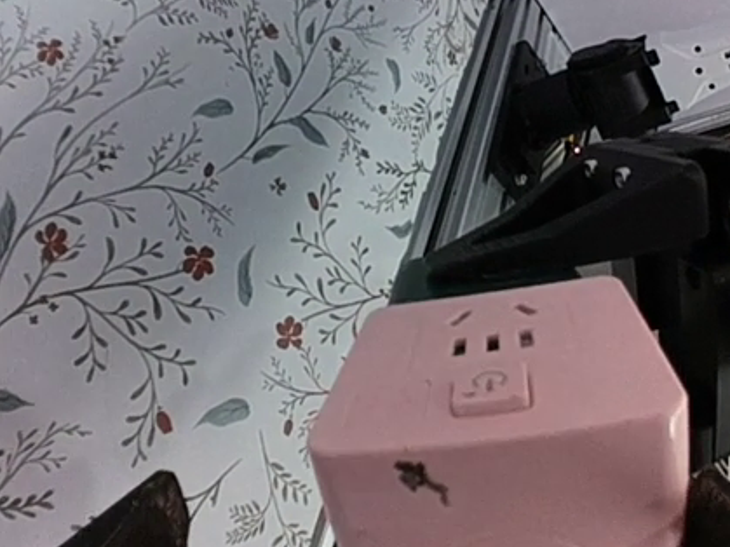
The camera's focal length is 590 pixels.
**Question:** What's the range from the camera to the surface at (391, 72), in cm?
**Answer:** ~41.7 centimeters.

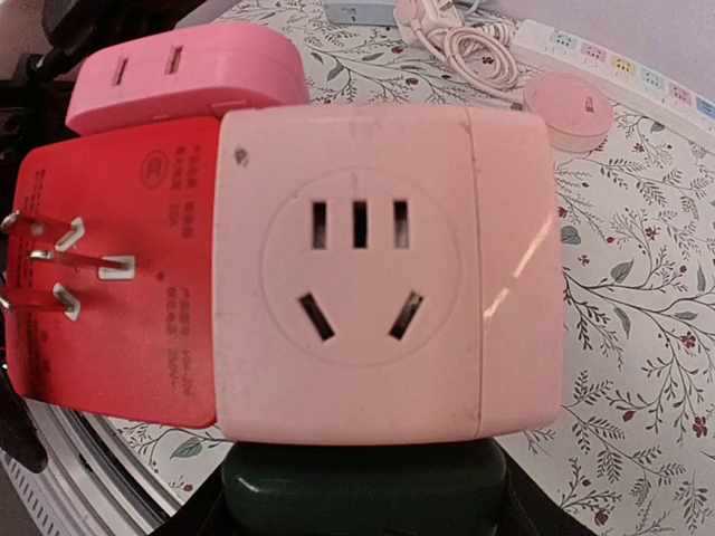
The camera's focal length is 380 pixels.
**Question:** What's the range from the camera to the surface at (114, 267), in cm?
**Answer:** ~6.2 centimeters.

